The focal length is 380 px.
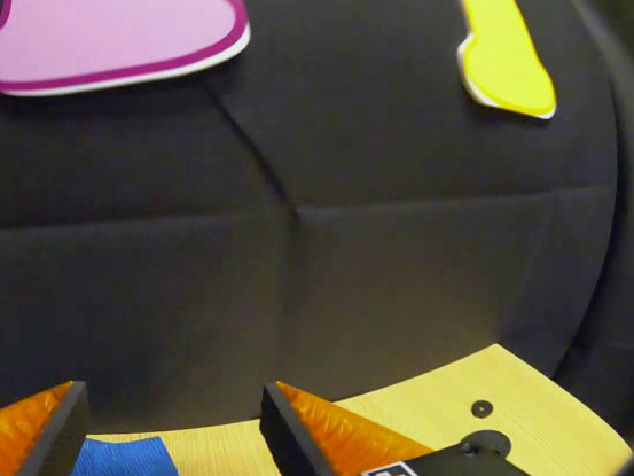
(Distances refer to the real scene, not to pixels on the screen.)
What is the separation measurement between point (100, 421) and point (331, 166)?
0.897 feet

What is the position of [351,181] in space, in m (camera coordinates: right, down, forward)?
(0.022, -0.038, 0.222)

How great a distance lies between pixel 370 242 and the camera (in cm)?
24.5

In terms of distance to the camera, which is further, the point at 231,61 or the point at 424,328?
the point at 424,328

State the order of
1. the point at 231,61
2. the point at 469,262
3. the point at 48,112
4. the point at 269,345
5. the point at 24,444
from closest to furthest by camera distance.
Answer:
the point at 24,444 < the point at 48,112 < the point at 231,61 < the point at 269,345 < the point at 469,262

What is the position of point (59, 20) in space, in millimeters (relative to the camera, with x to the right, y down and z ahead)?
(-113, -129, 119)

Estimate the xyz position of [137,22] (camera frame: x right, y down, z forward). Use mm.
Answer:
(-77, -125, 138)

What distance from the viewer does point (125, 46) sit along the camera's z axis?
0.459 ft

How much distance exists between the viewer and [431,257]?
0.907 feet

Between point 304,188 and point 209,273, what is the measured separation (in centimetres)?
7.9

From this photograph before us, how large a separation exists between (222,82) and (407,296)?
21.4 centimetres

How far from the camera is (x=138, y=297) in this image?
0.634 ft

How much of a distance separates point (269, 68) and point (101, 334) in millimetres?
206

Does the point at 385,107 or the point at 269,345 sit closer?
the point at 385,107

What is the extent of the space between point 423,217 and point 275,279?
0.117m

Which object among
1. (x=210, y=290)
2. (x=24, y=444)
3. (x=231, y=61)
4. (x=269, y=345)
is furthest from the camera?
(x=269, y=345)

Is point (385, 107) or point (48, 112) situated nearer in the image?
point (48, 112)

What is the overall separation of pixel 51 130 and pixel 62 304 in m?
0.118

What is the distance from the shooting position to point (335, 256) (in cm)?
23.7

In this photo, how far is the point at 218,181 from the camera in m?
0.188

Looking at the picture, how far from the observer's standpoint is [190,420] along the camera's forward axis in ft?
0.837

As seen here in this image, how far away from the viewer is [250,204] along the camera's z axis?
0.200 metres

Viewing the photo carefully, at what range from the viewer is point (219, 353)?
0.233 meters
